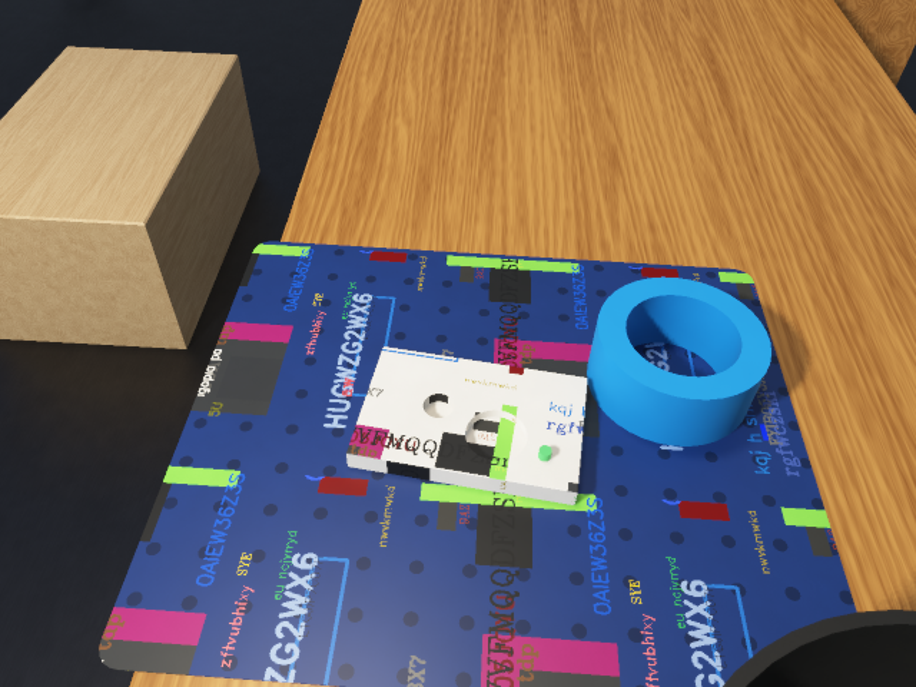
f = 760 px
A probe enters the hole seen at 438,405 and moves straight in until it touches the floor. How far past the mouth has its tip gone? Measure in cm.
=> 0.8
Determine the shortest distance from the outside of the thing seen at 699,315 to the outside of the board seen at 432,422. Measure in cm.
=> 0.4
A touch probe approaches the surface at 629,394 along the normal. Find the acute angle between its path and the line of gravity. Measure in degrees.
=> 90
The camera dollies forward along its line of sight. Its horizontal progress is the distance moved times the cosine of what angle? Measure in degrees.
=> 46
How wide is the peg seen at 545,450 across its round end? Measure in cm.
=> 0.8
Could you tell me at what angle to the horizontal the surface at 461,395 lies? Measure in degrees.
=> 1
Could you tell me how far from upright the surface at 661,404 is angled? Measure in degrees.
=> 0
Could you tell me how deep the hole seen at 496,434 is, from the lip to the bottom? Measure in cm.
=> 0.7
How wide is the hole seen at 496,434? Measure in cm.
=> 4.0
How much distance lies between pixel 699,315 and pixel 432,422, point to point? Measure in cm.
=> 20.5
